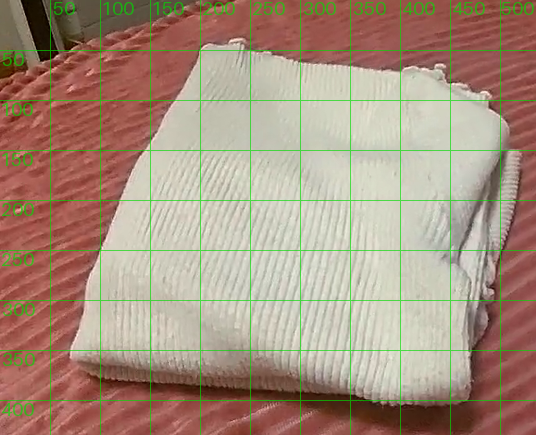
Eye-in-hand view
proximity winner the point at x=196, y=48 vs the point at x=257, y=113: the point at x=257, y=113
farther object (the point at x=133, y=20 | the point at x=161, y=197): the point at x=133, y=20
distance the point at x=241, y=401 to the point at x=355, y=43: 33.7 centimetres
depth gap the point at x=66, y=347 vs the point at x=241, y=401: 4.3 centimetres
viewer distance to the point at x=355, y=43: 50.9 centimetres
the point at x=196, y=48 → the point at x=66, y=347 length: 31.6 centimetres
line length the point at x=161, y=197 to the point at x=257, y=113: 11.0 centimetres
